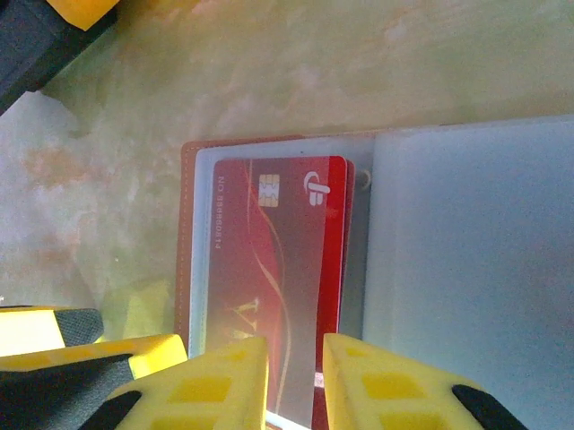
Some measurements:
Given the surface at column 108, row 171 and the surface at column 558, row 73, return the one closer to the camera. the surface at column 558, row 73
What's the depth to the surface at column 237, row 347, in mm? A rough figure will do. 83 millimeters
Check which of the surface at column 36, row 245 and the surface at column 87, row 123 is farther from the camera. the surface at column 36, row 245
